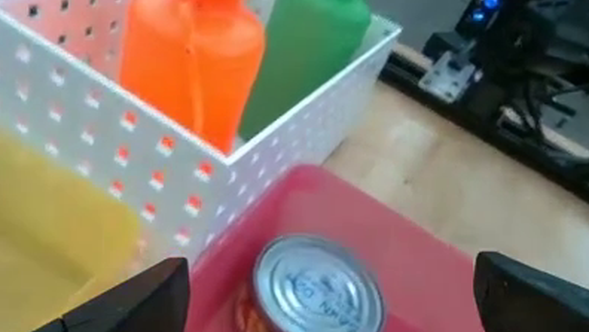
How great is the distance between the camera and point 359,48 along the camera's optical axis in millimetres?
411

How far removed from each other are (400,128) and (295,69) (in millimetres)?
224

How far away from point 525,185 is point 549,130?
18.7cm

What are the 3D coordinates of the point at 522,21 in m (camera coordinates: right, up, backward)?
(0.255, 0.161, -0.547)

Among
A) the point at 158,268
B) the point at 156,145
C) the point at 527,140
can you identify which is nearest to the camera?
the point at 158,268

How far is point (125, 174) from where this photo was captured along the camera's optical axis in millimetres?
219

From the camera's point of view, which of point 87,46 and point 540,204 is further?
point 540,204

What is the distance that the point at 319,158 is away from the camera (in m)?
0.38

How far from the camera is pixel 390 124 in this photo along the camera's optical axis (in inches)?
21.66

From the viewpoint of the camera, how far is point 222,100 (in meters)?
0.25

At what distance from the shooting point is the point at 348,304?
0.26 metres

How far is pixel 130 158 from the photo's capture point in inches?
8.37

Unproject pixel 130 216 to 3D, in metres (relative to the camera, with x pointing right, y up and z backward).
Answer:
(-0.079, -0.024, -0.228)

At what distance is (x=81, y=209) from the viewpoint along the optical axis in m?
0.24

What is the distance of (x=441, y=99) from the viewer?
0.61m

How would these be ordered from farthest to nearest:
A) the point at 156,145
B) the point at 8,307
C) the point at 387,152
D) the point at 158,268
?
the point at 387,152 → the point at 8,307 → the point at 156,145 → the point at 158,268

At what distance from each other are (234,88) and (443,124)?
416mm

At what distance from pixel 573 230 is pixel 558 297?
50.7 cm

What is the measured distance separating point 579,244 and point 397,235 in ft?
1.01

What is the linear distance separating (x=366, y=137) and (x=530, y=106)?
25.0 cm

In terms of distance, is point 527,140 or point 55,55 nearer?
point 55,55

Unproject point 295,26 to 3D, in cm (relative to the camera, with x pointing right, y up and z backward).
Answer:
(0.0, 10.0, -35.1)

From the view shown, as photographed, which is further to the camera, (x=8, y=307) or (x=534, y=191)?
(x=534, y=191)
